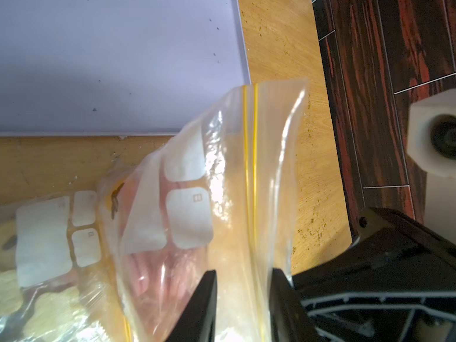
- What left/right and up/down correction puts the ziploc bag @ (33, 288) dead ahead of the jaws? In millimetres, please. Format: JSON Positive means right and down.
- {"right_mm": -137, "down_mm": 38}
- How far must I push the gripper forward so the fingertips line up with the ziploc bag @ (33, 288)? In millimetres, please. Format: JSON
- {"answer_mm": 21}
